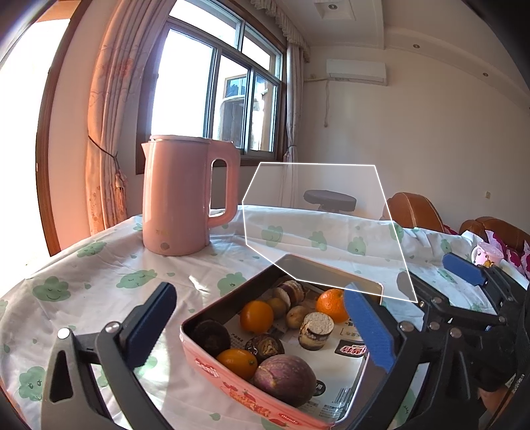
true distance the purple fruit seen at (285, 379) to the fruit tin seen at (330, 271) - 18.1 cm.
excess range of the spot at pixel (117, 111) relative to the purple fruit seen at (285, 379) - 49.7 cm.
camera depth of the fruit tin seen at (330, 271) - 26.4 cm.
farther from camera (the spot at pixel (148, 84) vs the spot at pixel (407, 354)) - The spot at pixel (148, 84).
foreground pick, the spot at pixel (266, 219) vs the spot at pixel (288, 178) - The spot at pixel (266, 219).
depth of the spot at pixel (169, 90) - 98.9 cm.
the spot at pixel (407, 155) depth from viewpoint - 185.1 cm.
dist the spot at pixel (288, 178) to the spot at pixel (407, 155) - 154.4 cm.
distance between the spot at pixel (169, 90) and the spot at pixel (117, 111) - 54.3 cm.
